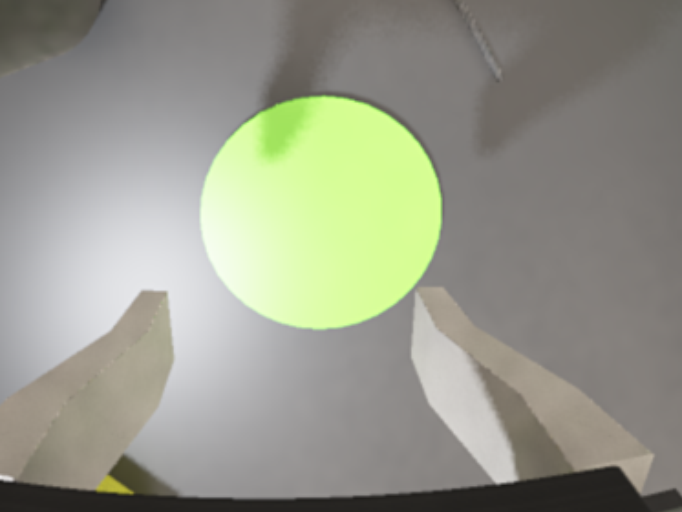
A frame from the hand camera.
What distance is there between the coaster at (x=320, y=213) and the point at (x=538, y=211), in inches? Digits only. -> 3.8
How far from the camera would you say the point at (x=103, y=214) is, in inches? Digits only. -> 9.4
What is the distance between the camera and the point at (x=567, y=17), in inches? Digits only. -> 8.9
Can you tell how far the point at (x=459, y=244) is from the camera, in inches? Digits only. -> 10.1
